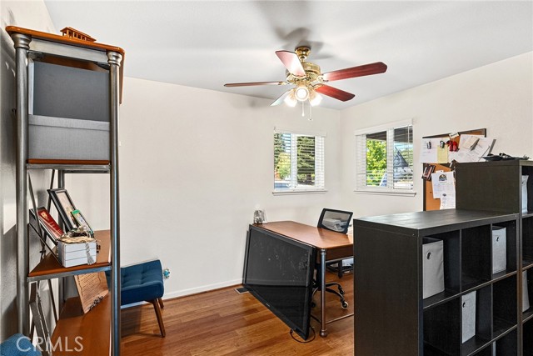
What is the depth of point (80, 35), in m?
1.182
